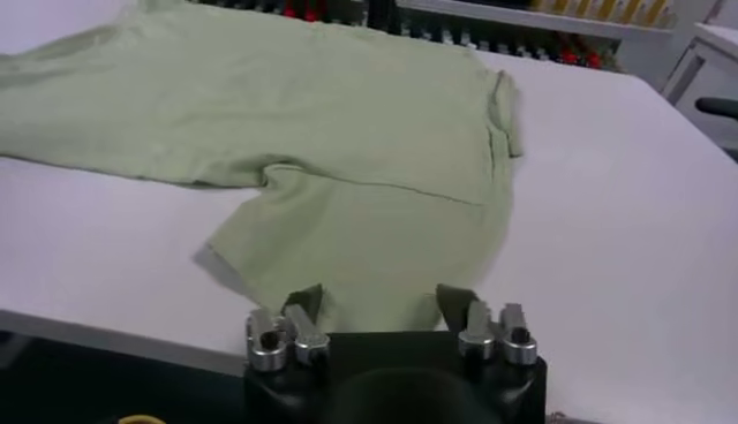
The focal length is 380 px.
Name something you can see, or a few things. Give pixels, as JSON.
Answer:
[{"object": "green T-shirt", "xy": [346, 127]}]

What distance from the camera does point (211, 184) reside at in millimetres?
332

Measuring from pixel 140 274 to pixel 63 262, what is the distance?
0.05 meters

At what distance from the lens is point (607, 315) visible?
0.944 feet

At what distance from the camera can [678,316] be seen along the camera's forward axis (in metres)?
0.29

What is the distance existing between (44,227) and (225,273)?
0.14 meters

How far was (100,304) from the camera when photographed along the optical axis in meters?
0.24

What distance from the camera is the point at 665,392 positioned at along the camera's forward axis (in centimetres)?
25.0

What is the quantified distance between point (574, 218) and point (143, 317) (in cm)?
36.3

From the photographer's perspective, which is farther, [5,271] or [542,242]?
[542,242]

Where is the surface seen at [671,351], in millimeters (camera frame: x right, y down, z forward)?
(214, 97, 272)

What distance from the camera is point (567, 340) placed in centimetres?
26.7

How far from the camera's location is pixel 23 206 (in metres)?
0.29

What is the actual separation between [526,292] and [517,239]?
0.06m

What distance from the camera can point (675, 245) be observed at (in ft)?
1.15

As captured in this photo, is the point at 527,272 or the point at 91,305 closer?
the point at 91,305

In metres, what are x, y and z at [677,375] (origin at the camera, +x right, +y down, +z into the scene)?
(0.209, 0.109, 0.260)
